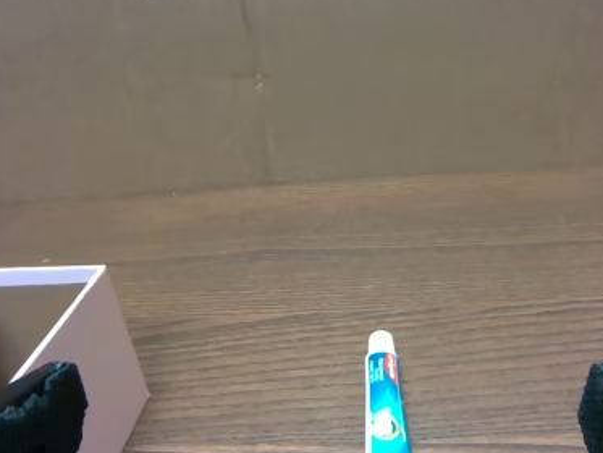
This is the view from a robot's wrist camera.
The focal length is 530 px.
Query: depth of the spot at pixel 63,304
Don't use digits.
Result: Thirty-three centimetres
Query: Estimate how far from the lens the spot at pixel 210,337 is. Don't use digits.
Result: Forty-one centimetres
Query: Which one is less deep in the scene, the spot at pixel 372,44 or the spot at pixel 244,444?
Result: The spot at pixel 244,444
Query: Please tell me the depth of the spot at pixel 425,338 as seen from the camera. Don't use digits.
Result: Thirty-eight centimetres
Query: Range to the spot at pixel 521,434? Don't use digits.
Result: Thirty centimetres
